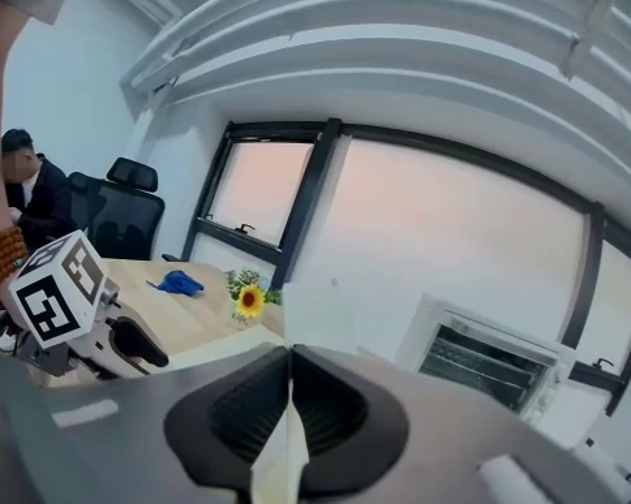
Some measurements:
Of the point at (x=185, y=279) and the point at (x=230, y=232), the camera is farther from the point at (x=230, y=232).
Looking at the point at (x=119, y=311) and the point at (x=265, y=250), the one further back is the point at (x=265, y=250).
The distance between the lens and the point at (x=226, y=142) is 1332 mm.
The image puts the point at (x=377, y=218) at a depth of 1023 mm.
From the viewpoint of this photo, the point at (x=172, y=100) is 1296 mm away.
